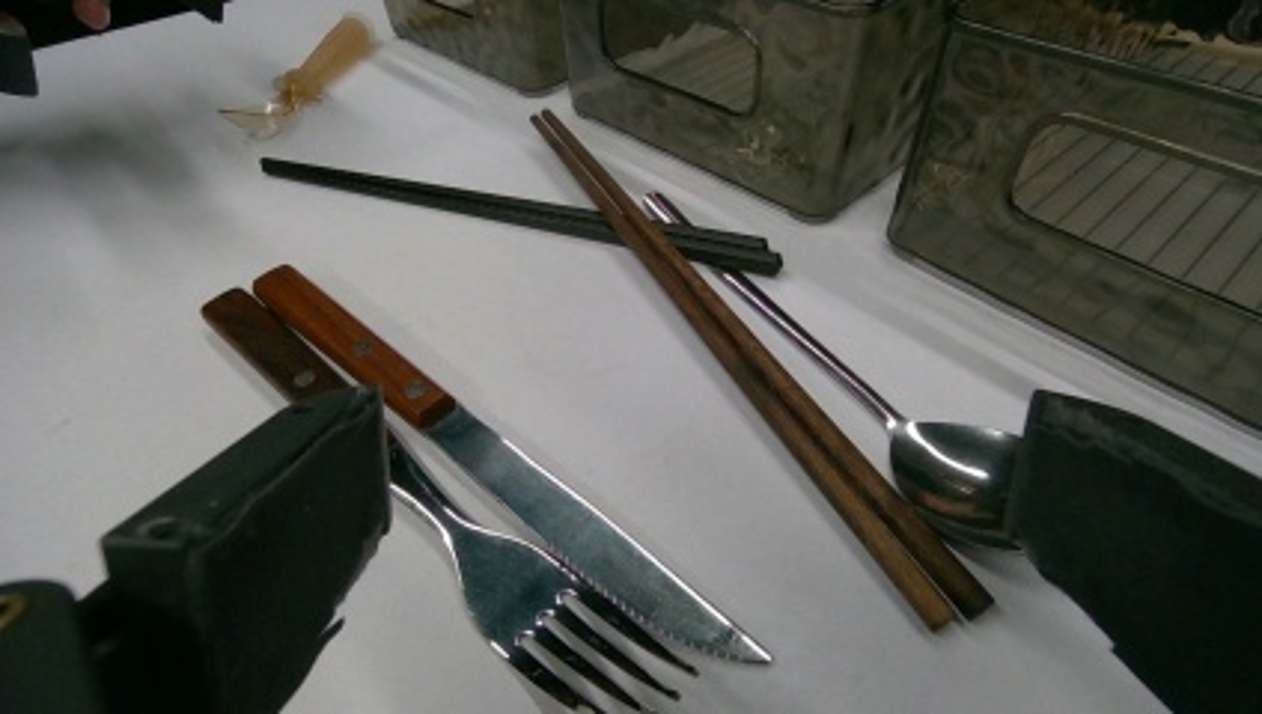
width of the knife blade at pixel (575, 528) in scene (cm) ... 1.4
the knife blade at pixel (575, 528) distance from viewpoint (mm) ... 161
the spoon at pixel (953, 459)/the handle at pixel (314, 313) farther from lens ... handle
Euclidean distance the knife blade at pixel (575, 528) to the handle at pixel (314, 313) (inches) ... 4.6
